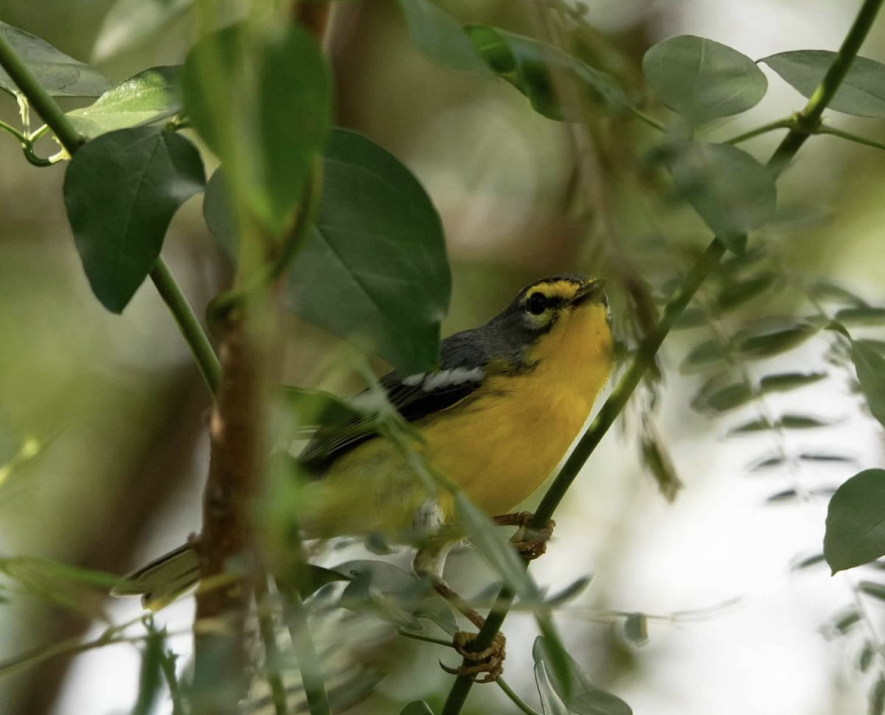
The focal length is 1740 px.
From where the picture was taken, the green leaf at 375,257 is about 25.8 cm away.
